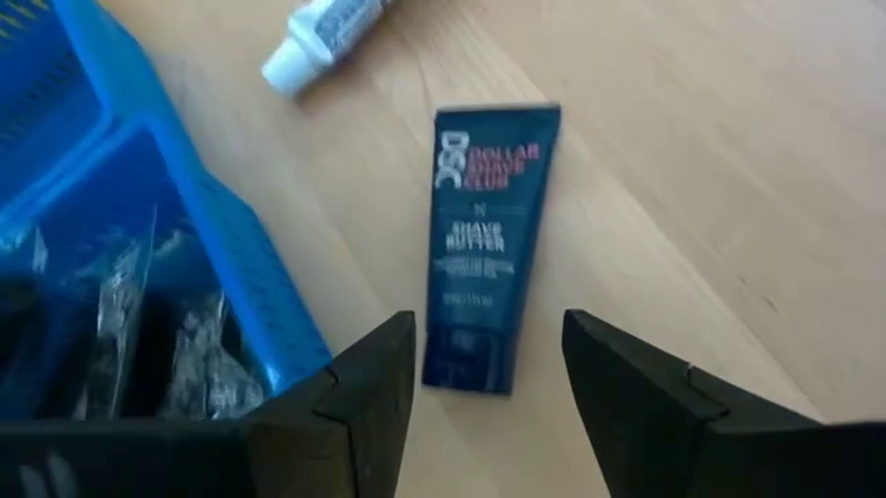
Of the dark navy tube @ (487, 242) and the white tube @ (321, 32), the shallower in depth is the dark navy tube.
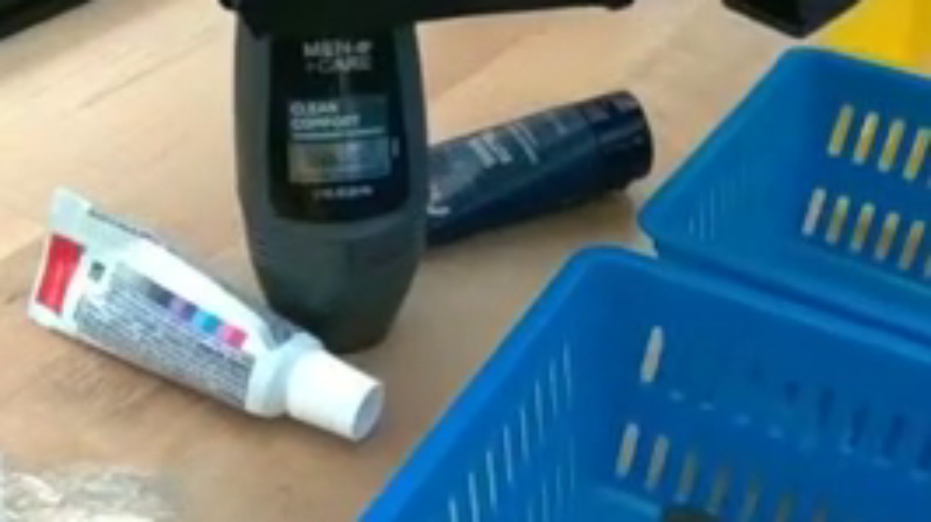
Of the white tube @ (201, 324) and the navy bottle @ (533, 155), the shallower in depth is the white tube.
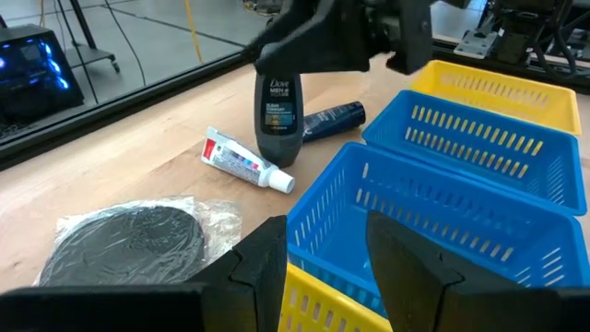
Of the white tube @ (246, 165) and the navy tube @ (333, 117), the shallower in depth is the white tube.
